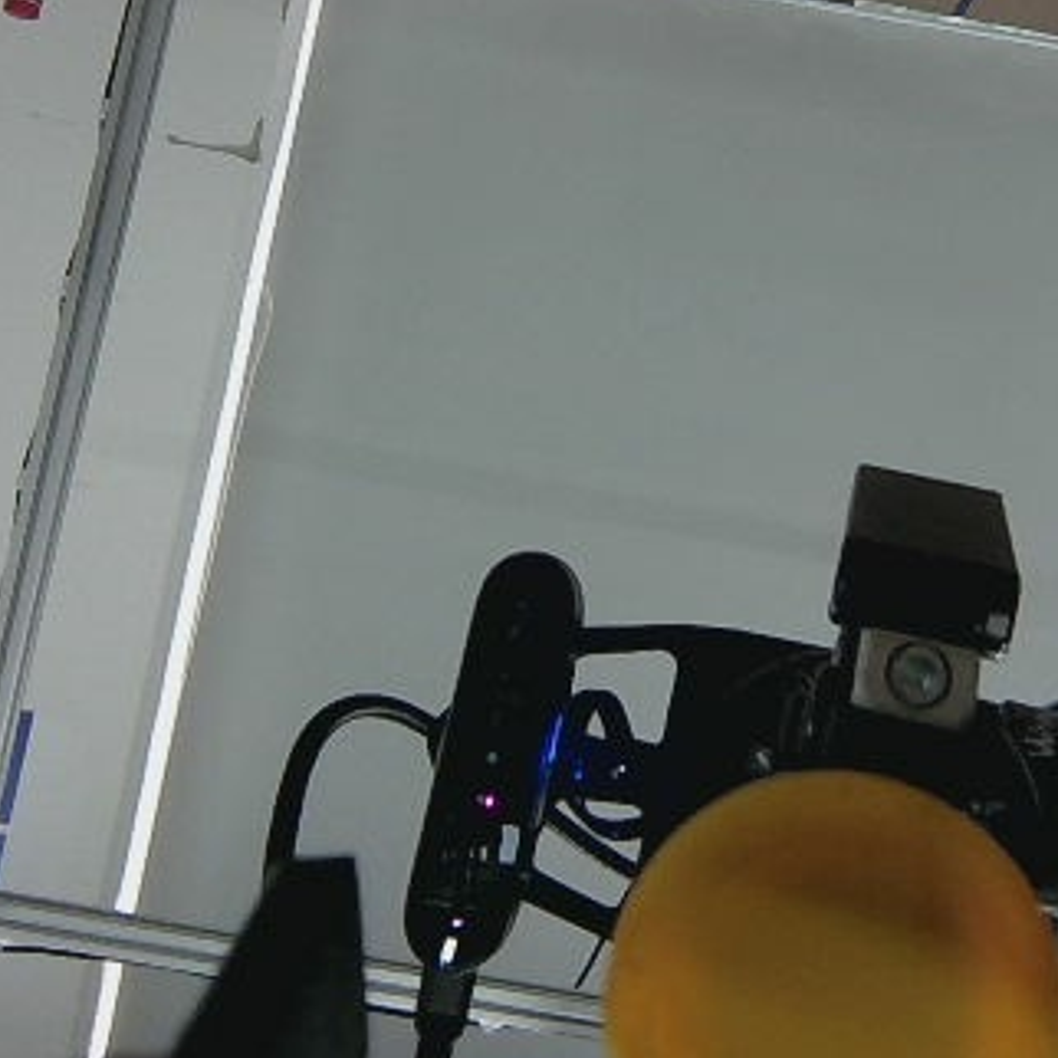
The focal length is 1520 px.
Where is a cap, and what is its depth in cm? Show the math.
Location: (846, 961)
Edge pixels: (616, 946), (1056, 946)
Size in pixels = 1056 - 616 = 440 px
Physical size ≈ 4.1 cm
Distance = focal length × physical size / size in pixels = 1520 × 4.1 / 440 = 14.2 cm
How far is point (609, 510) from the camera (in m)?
2.360
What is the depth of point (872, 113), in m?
2.398
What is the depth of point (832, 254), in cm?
238.5
